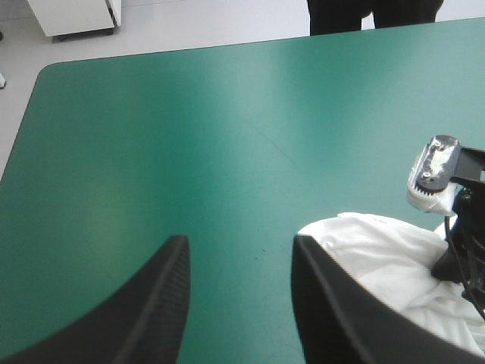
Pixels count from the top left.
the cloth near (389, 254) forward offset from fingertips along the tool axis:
274 millimetres.
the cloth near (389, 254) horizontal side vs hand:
Right.
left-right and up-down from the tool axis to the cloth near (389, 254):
Right 177 millimetres and down 186 millimetres.
